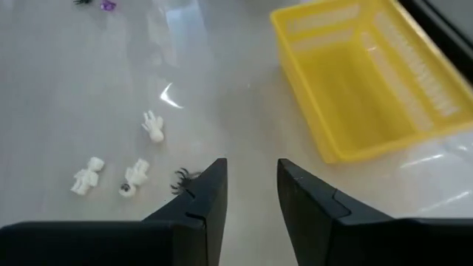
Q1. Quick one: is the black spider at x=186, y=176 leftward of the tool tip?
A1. Yes.

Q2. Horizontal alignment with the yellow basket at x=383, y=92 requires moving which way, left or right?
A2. right

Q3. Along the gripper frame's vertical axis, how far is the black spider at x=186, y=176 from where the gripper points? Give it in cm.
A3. down 5.9

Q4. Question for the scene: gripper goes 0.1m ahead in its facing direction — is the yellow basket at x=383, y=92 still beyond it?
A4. Yes.

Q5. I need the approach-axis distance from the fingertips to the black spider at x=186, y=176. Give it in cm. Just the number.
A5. 9.5

